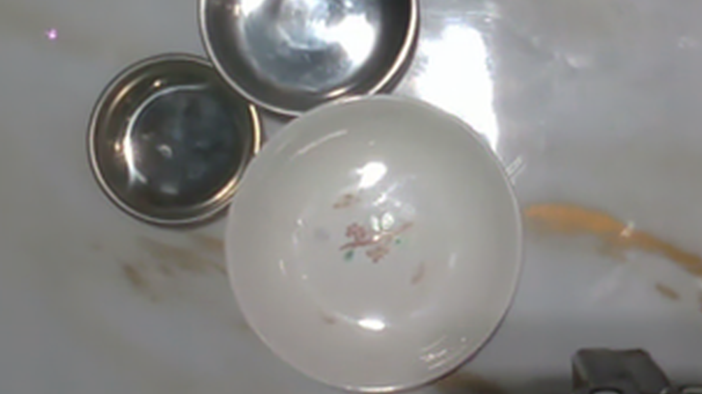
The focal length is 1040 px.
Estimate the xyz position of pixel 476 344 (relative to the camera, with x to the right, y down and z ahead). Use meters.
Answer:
(0.044, 0.052, 0.370)

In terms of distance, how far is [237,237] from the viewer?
37.4cm

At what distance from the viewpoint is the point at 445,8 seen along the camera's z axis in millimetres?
380

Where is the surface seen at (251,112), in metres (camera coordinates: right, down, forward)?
(-0.036, -0.031, 0.380)

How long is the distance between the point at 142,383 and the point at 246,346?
0.04m

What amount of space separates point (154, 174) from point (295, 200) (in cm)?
5.3

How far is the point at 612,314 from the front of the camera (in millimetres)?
372

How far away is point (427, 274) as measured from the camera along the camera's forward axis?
0.37 metres

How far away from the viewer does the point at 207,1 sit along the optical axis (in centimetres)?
37.9

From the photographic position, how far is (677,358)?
1.212 feet

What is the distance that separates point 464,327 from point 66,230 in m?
0.15

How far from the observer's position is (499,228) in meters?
0.37

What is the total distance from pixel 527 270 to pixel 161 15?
0.536 ft

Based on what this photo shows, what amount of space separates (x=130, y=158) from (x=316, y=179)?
6.7 cm

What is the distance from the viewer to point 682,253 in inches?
14.57

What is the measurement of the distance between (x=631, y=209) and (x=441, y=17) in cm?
9.8

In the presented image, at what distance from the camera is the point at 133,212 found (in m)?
0.38

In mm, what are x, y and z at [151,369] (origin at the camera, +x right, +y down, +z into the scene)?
(-71, 61, 387)
